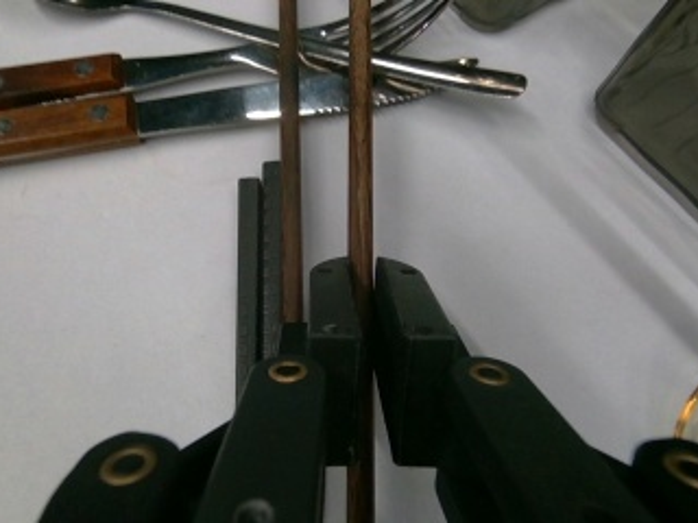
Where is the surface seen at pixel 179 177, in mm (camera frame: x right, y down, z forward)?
(-49, -24, 134)

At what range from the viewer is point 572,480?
0.167 ft

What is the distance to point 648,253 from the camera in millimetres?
134

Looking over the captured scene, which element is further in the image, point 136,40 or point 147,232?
point 136,40

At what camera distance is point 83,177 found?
0.132 metres

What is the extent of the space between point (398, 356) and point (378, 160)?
0.258ft

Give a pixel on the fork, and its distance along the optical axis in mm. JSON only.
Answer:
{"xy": [395, 35], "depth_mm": 150}

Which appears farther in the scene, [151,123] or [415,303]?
[151,123]

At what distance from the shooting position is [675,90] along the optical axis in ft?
0.413

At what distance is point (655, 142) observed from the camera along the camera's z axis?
0.451 ft

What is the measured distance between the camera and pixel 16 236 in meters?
0.124

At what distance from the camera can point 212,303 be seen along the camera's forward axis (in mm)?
120

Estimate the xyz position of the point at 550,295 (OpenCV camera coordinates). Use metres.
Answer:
(0.052, 0.009, 0.127)

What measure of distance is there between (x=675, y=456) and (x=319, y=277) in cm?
5.9

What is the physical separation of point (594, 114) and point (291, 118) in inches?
3.70

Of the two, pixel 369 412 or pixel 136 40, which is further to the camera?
pixel 136 40

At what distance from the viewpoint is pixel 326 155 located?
140 millimetres

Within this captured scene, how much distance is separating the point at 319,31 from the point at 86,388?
0.420 ft
